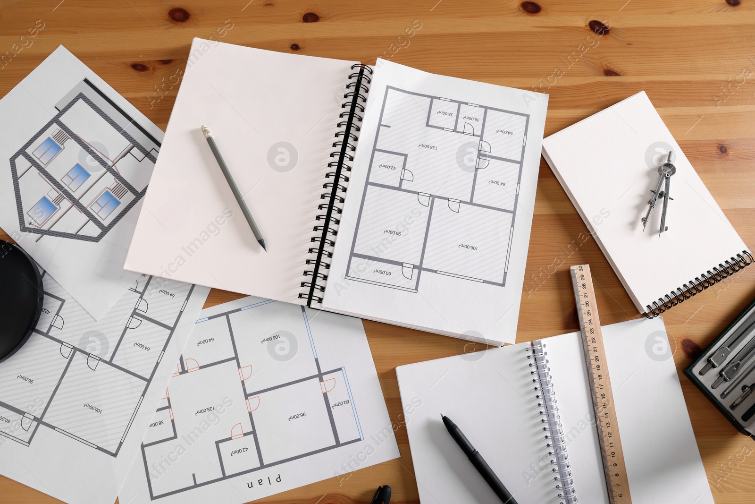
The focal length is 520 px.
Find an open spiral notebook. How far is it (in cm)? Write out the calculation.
Pixel: (348, 190)
Endpoints: (158, 159), (529, 217)
Size in pixels = √((529 − 158)² + (217 − 159)²) = 376 px
Actual size ≈ 43.7 cm
Depth = focal length × actual size / size in pixels = 520 × 43.7 / 376 = 60.4 cm
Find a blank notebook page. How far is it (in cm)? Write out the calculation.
Pixel: (252, 158)
Endpoints: (200, 283), (284, 54)
Size in pixels = √((284 − 200)² + (283 − 54)²) = 244 px
Actual size ≈ 28.7 cm
Depth = focal length × actual size / size in pixels = 520 × 28.7 / 244 = 61.2 cm
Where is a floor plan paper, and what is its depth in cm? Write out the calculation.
Pixel: (439, 205)
Endpoints: (421, 327), (459, 80)
Size in pixels = √((459 − 421)² + (327 − 80)²) = 250 px
Actual size ≈ 28.7 cm
Depth = focal length × actual size / size in pixels = 520 × 28.7 / 250 = 59.7 cm
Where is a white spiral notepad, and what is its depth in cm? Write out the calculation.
Pixel: (623, 197)
Endpoints: (583, 120), (703, 289)
Size in pixels = √((703 − 583)² + (289 − 120)²) = 207 px
Actual size ≈ 23.9 cm
Depth = focal length × actual size / size in pixels = 520 × 23.9 / 207 = 60.0 cm
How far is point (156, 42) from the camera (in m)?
0.658
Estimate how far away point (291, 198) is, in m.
0.604
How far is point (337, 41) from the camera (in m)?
0.650
